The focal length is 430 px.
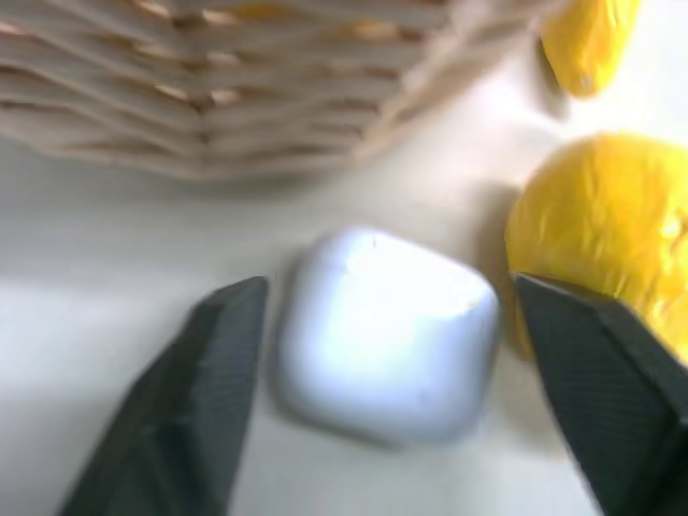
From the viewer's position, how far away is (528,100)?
15.8 cm

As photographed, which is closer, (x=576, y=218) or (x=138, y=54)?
(x=138, y=54)

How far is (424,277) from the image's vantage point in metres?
0.100

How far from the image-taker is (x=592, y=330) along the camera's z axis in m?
0.072

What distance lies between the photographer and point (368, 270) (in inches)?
3.83

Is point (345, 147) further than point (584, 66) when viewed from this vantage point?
No

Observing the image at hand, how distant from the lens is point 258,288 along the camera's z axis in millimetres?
92

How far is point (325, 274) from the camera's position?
0.097 m

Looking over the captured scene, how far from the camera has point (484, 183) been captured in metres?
0.143

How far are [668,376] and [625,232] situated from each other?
4.4 cm

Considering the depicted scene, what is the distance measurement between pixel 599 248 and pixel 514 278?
2.1 cm

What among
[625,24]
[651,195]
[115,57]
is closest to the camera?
[115,57]

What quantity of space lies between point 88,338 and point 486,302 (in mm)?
98

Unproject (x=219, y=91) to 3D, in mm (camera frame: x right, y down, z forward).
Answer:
(-23, -31, 78)

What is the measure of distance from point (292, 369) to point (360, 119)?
0.058 meters

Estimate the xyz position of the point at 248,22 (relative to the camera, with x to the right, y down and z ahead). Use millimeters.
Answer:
(-14, -36, 64)

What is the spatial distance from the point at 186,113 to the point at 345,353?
0.058 meters

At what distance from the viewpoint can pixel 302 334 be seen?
3.76 inches

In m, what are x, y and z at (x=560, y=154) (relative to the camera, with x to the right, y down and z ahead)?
(0.057, -0.028, 0.111)

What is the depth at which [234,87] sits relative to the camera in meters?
0.077

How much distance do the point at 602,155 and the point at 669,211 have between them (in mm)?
20

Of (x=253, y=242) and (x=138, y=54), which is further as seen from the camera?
(x=253, y=242)

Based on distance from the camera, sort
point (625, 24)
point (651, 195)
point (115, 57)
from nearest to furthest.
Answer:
point (115, 57), point (651, 195), point (625, 24)
